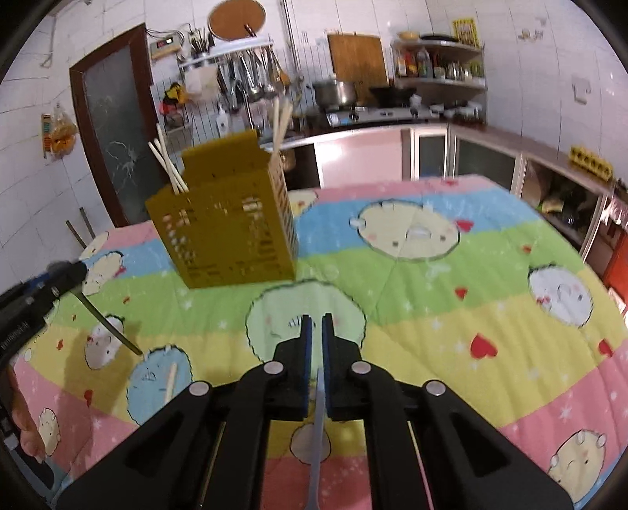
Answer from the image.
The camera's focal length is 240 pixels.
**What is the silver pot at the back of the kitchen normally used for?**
Cooking food

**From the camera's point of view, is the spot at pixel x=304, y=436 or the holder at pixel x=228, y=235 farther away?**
I think the holder at pixel x=228, y=235.

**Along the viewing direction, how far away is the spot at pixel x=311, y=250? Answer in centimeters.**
Its depth is about 30.9 cm.

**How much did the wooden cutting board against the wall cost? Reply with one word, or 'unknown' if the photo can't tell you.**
Unknown

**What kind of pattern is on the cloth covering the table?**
Colourful stripes with cartoon faces and hearts

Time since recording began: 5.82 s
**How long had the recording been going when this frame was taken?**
5.82 s

